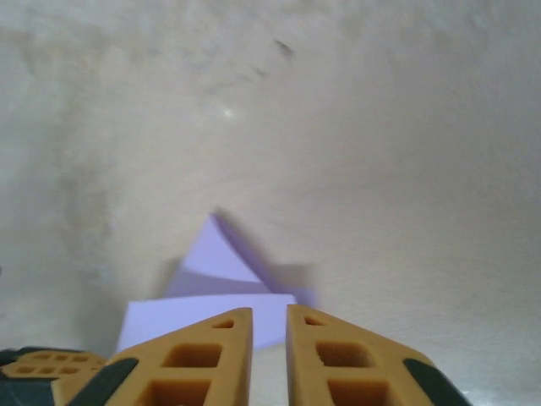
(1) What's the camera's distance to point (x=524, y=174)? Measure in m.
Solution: Estimated at 0.105 m.
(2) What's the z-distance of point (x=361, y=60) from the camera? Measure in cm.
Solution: Close to 13.5 cm.
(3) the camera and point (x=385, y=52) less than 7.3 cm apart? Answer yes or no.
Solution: no
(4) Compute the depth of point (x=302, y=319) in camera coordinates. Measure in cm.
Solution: Somewhere near 8.2 cm.
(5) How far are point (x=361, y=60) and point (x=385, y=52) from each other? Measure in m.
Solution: Best guess: 0.010 m.
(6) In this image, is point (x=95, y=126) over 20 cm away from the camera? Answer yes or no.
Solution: yes
